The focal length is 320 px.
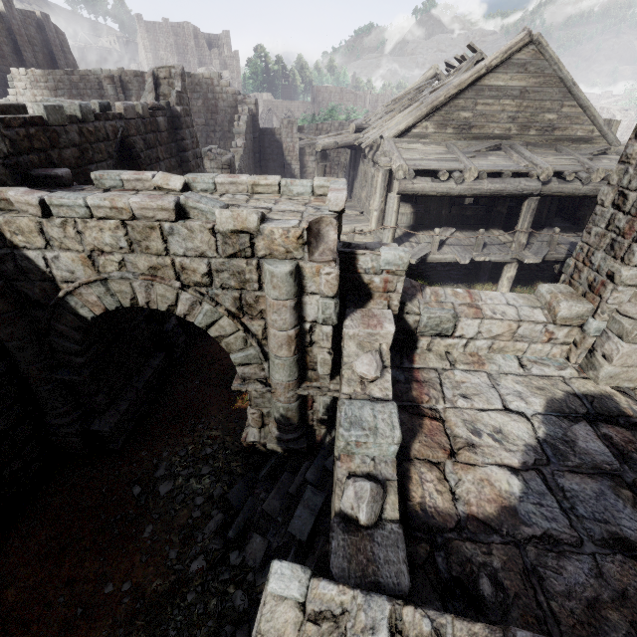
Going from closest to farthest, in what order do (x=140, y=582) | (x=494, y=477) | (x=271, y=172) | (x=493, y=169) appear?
(x=494, y=477), (x=140, y=582), (x=493, y=169), (x=271, y=172)

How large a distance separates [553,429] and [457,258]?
7101mm

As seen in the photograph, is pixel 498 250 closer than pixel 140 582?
No

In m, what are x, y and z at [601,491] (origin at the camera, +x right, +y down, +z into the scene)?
(3.59, 2.19, 4.04)

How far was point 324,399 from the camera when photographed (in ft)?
18.7

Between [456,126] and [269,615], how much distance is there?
13.9 m

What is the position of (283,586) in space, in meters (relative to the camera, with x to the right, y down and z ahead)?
(-0.27, 2.06, 2.45)

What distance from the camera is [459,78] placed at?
10680mm

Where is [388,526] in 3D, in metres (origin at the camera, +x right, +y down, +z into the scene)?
(0.74, 2.20, 3.38)

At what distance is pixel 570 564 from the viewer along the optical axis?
3377 mm

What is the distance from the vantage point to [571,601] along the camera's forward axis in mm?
3123

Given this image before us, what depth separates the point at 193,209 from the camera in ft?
13.8

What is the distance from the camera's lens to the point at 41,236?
4414 mm

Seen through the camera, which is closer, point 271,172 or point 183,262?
point 183,262

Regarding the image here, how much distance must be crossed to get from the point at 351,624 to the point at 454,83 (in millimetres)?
13834

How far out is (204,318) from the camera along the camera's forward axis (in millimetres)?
4938

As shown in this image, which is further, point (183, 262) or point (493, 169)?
point (493, 169)

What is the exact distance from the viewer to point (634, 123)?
4300 centimetres

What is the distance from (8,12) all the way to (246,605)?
4212cm

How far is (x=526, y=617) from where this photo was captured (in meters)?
3.02

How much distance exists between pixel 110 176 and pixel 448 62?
1955cm

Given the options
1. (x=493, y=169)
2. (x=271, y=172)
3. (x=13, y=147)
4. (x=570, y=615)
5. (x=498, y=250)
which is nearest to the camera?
(x=570, y=615)

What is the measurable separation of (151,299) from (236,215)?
1.94 meters
